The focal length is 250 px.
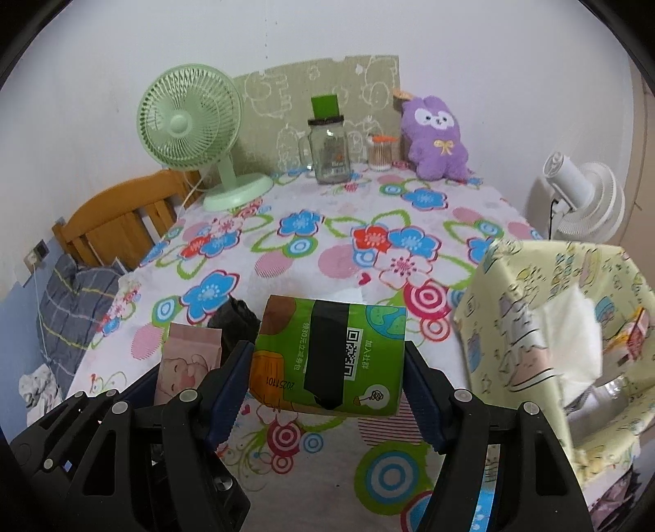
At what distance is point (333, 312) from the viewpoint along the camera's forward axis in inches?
4.57

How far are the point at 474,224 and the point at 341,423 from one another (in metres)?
0.33

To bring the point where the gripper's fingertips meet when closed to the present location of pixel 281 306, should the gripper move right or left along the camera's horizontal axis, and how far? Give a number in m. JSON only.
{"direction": "left", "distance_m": 0.023}

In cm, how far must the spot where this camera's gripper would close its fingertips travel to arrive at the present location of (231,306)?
11.7

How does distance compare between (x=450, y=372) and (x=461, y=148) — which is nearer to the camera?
(x=450, y=372)

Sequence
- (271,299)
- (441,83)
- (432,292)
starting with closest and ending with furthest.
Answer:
(271,299), (432,292), (441,83)

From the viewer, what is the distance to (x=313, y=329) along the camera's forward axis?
11.3cm

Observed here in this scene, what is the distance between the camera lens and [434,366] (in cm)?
18.9

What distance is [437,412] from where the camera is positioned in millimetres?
67

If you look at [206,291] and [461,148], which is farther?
[461,148]

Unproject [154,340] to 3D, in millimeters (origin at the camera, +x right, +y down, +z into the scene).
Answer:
(-209, 73, 252)

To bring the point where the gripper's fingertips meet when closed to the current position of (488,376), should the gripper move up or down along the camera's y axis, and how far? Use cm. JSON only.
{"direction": "down", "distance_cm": 2.5}

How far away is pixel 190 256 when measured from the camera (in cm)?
37.6

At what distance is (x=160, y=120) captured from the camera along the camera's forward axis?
0.31 m

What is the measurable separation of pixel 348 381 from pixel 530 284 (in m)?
0.17

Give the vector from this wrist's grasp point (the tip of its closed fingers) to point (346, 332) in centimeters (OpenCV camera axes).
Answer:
(0.8, -1.4, -2.0)

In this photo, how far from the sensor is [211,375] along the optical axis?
8.5 cm

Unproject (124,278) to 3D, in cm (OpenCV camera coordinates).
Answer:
(-59.0, -0.6, 56.9)

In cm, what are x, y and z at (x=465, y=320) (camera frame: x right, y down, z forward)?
(11.4, 3.2, 18.1)

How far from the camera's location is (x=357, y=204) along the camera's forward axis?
0.41 meters

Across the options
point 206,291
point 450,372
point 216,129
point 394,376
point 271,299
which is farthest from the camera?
point 216,129

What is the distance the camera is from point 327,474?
5.48 inches

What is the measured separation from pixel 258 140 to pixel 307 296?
493 mm

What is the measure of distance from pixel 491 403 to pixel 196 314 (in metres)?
0.30

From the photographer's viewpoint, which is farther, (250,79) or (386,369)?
(250,79)

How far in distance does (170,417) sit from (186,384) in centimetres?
5.9

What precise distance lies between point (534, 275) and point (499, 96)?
615 mm
